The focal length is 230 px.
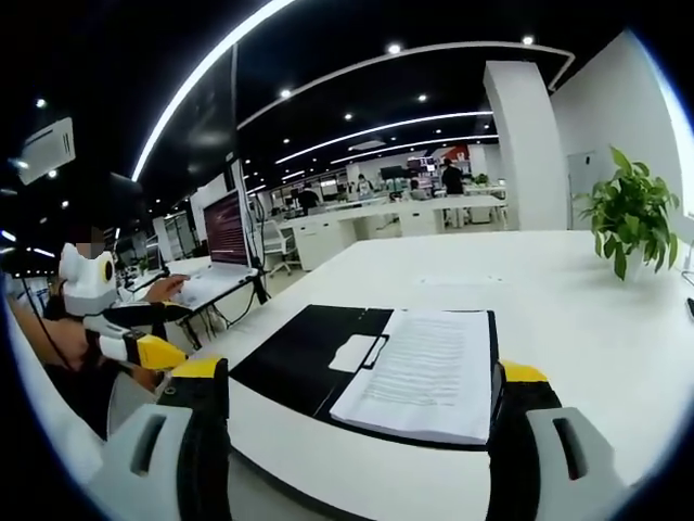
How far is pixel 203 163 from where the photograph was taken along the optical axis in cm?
42.6

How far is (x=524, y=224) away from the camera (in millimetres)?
2181

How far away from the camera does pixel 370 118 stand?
437.5 cm

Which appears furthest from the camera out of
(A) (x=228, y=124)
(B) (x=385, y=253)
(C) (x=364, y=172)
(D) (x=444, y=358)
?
(C) (x=364, y=172)

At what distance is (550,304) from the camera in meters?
0.378

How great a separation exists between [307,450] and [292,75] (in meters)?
3.576

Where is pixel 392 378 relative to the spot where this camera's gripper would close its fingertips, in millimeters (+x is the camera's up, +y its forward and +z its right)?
(-111, 194, 51)

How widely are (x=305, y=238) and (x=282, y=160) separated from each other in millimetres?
3657

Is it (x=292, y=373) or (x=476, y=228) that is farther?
(x=476, y=228)

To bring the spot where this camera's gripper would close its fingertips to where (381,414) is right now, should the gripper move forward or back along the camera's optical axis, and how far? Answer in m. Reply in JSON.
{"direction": "forward", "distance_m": 0.132}

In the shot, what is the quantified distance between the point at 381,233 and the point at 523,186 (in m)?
3.050

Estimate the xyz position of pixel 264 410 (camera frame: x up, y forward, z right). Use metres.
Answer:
(-0.235, 0.295, -0.149)

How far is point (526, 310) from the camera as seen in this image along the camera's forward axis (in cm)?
38.9

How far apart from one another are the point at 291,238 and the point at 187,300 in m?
2.927

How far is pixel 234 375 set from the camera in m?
0.387

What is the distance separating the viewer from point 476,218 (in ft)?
14.311

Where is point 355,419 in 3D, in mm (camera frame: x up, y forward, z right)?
(-204, 255, -1)

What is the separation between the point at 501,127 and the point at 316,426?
329.9 centimetres

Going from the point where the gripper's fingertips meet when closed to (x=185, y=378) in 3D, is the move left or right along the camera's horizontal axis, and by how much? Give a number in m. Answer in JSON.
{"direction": "left", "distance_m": 0.080}

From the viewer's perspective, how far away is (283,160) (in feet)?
17.746

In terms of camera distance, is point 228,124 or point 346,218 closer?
point 228,124

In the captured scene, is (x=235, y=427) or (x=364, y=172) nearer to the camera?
(x=235, y=427)

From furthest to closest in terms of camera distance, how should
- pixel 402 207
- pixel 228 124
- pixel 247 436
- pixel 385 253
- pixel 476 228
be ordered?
pixel 476 228 > pixel 402 207 > pixel 385 253 > pixel 228 124 > pixel 247 436

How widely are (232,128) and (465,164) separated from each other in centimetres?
668.1

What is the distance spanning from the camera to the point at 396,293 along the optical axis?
621 millimetres

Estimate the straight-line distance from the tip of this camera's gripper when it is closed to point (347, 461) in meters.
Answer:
0.192

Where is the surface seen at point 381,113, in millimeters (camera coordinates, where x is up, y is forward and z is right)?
(3304, 4159, 540)
